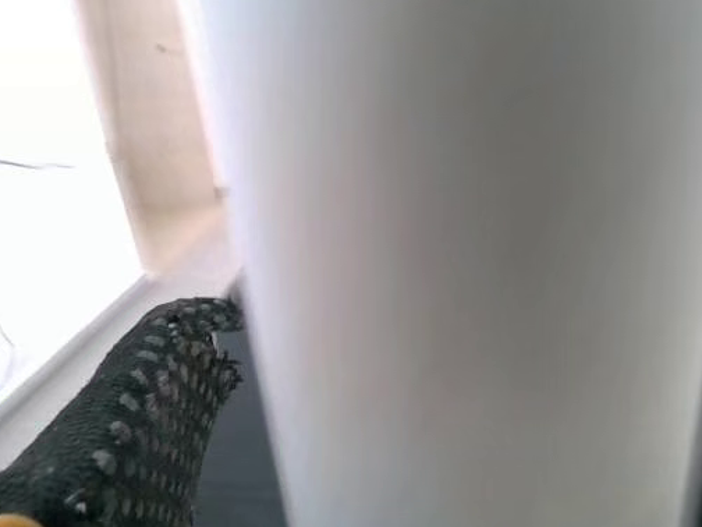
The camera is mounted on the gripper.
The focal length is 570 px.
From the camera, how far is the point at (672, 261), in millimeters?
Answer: The z-distance from the camera to the point at (672, 261) is 48mm.
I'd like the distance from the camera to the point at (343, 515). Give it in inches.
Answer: The point at (343, 515) appears at a camera distance of 2.4in.
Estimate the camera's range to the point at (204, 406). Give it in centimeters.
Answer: The range from the camera to the point at (204, 406) is 7.7cm.
